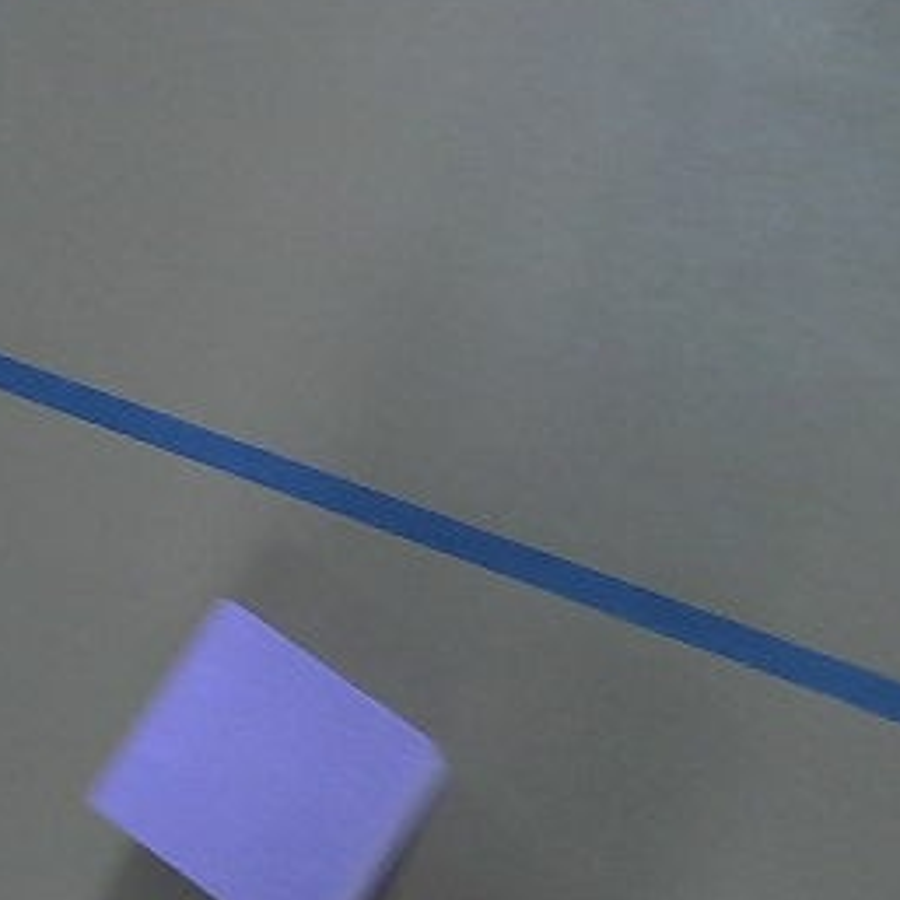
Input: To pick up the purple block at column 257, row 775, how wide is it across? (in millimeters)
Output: In reality, the purple block at column 257, row 775 is 70mm wide.
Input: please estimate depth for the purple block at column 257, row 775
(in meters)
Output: The estimated depth of the purple block at column 257, row 775 from the camera is 0.39m.
